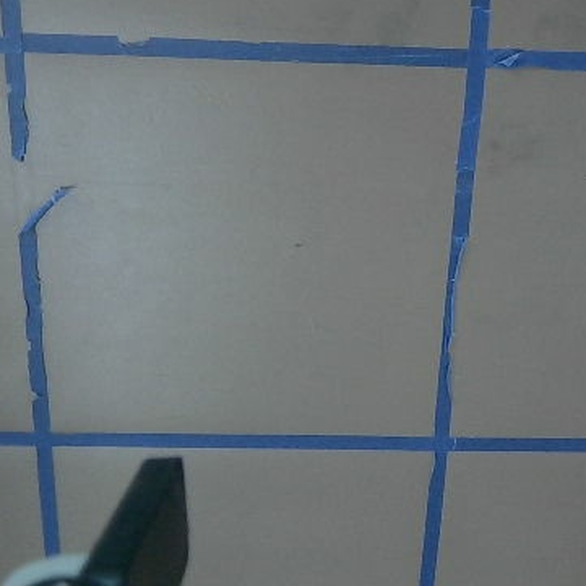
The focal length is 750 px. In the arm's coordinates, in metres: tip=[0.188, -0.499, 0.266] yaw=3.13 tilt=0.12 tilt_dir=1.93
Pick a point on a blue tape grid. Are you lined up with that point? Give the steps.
Blue tape grid: at (13, 43)
Spot straight below the gripper: (356, 198)
Offset right in the picture ≈ -0.177 m
Offset up in the picture ≈ 0.090 m
Picture right, in the arm's axes = (cos(yaw), sin(yaw)) = (cos(3.13), sin(3.13)) = (-1.000, 0.012)
Picture up, in the arm's axes = (-sin(yaw), cos(yaw)) = (-0.012, -1.000)
Move = offset right × picture right + offset up × picture up = -0.177 × (-1.000, 0.012) + 0.090 × (-0.012, -1.000) = (0.176, -0.092) m
Target = tip + move = (0.188, -0.499) + (0.176, -0.092) = (0.364, -0.591) m
Distance to move = √(0.176² + (-0.092)²) = 0.199 m
Lined up (within 0.02 m)? 0.199 ≥ 0.02, so no
